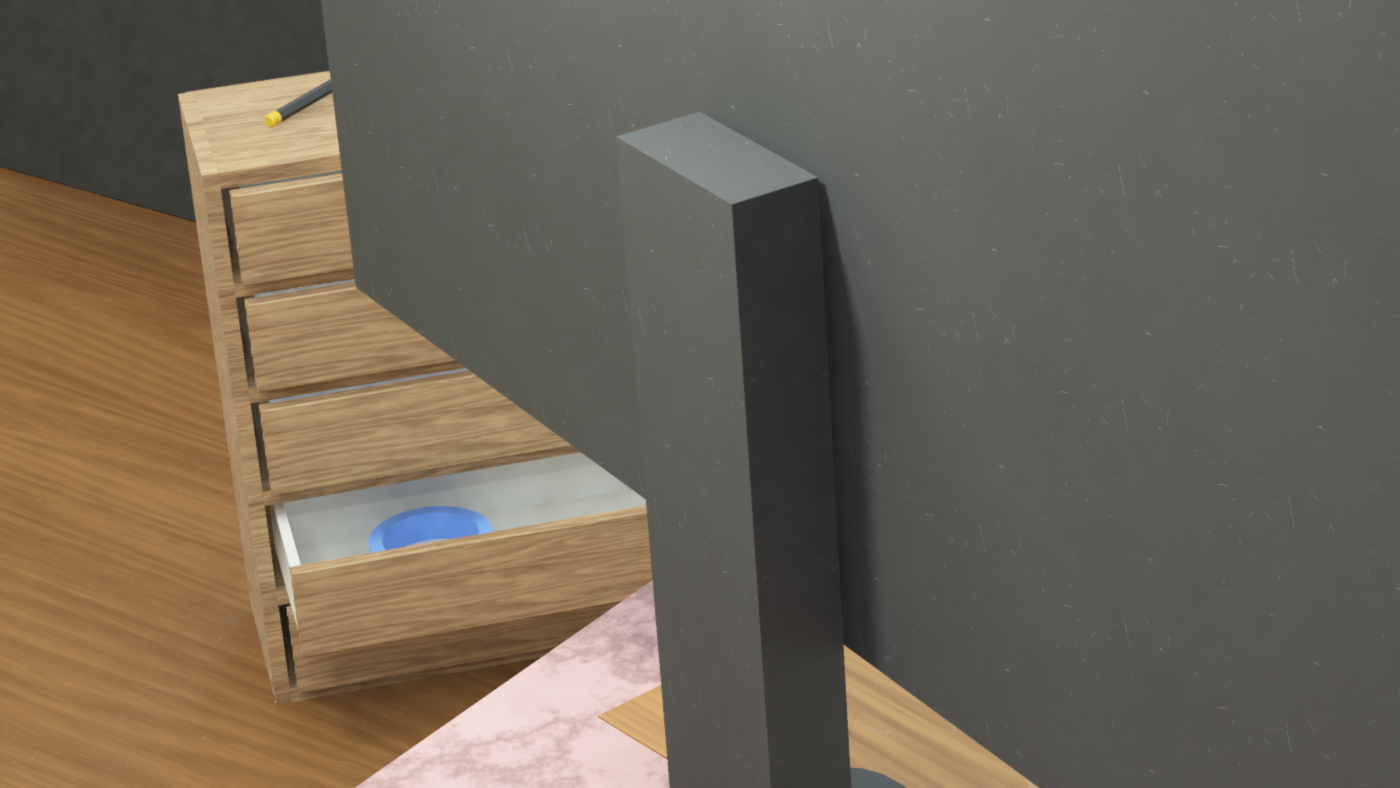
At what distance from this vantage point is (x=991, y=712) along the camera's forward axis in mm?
867

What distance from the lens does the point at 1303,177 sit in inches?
27.45

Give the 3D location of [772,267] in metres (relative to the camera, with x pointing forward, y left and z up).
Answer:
(0.862, -0.018, 0.031)

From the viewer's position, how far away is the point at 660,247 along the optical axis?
0.888 m

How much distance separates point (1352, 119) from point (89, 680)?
2249 millimetres

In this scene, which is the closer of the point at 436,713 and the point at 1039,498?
the point at 1039,498

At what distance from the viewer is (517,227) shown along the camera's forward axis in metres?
1.022

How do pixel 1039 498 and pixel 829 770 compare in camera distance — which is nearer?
pixel 1039 498

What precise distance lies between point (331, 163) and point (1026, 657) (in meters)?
1.792

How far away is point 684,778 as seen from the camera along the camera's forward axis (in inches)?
38.17

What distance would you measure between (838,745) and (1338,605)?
0.230 meters

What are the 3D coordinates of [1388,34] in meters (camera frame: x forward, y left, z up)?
(0.662, -0.129, 0.068)

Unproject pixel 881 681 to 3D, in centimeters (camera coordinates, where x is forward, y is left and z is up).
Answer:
(118.1, -6.1, -9.6)

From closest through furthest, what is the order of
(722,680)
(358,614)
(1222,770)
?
(1222,770), (722,680), (358,614)

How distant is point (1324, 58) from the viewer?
0.681 meters

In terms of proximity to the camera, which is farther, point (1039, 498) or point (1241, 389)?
point (1039, 498)

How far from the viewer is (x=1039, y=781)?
0.856 m

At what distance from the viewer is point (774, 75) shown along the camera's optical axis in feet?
2.844

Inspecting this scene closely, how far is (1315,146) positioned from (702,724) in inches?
12.46

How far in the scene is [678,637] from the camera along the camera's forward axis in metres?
0.946

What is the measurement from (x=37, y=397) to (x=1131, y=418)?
2.613 meters

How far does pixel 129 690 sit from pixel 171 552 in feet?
0.731

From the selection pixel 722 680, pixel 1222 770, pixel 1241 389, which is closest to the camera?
pixel 1241 389
